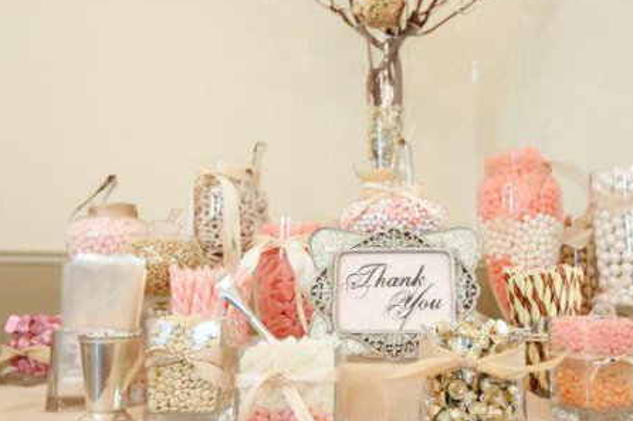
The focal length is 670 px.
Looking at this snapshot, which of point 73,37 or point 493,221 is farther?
point 73,37

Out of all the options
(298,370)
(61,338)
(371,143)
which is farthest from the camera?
(371,143)

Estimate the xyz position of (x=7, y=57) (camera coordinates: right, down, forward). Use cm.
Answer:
(-83, -42, 187)

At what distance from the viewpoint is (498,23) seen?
2230 millimetres

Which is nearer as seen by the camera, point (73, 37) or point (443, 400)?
point (443, 400)

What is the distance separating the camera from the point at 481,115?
2.38 meters

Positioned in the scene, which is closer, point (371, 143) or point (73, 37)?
point (371, 143)

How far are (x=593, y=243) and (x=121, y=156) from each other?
4.36 feet

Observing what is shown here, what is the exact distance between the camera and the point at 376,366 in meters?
0.92

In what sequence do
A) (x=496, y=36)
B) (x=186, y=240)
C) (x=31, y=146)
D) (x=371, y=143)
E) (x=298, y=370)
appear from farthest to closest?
(x=496, y=36), (x=31, y=146), (x=371, y=143), (x=186, y=240), (x=298, y=370)

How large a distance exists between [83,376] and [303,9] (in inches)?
62.9

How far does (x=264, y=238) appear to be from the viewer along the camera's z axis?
3.48 feet

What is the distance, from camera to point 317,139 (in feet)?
7.31

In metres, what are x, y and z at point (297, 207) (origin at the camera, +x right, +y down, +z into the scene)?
(-0.06, -0.01, 2.17)

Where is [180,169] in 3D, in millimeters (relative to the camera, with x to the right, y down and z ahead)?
(-399, -124, 2032)

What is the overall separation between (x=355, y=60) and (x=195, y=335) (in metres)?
1.65

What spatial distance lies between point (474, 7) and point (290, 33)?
26.8 inches

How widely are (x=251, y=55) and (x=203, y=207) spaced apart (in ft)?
3.21

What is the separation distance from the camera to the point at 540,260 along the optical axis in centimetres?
118

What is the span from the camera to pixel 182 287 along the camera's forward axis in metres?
0.95

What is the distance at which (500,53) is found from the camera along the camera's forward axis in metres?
2.23

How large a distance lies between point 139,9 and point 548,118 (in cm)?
127

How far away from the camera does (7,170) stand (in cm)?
185
